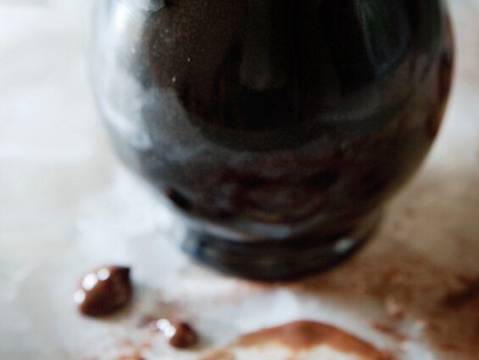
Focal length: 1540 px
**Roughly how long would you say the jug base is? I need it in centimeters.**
4.2 cm

